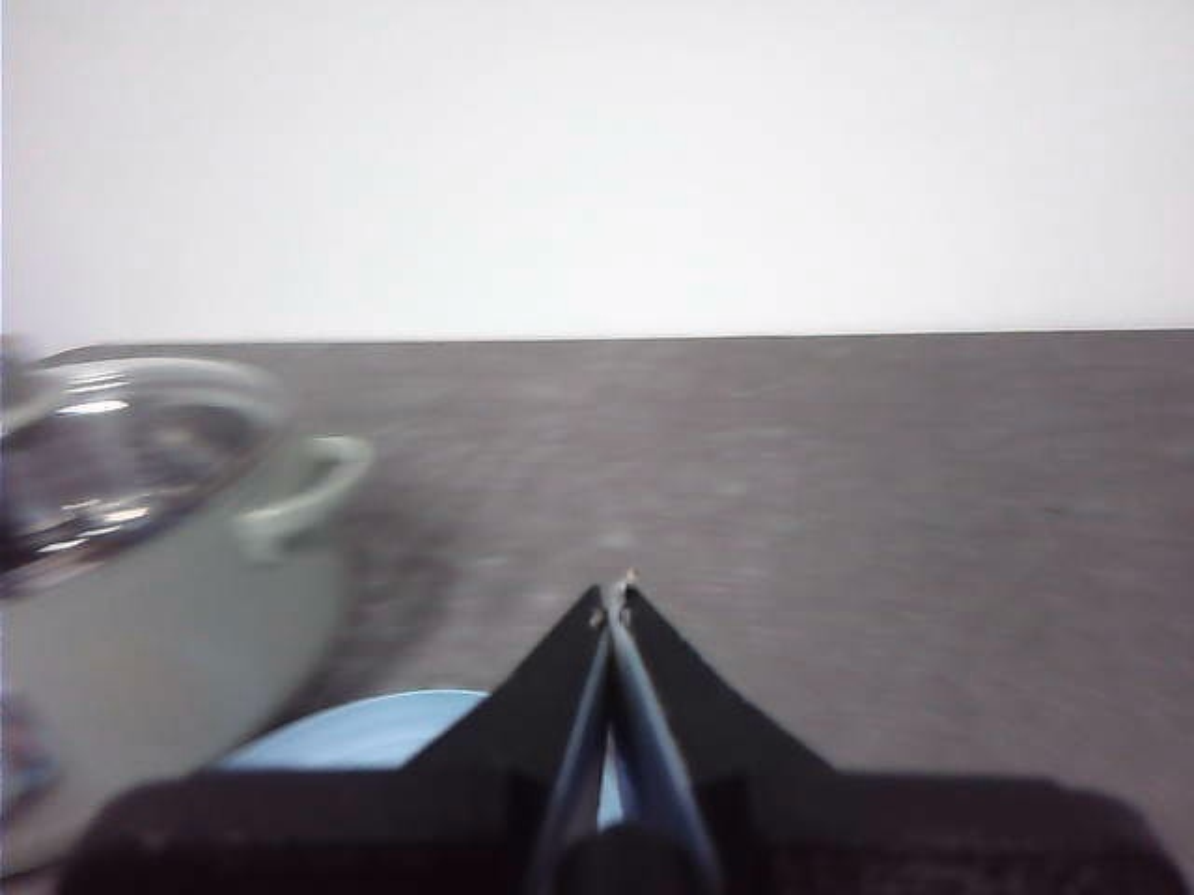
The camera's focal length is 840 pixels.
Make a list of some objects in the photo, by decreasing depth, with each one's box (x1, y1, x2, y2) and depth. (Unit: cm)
1. light blue plate: [218, 690, 623, 828], 37.4 cm
2. white pot with lid: [0, 352, 373, 874], 32.2 cm

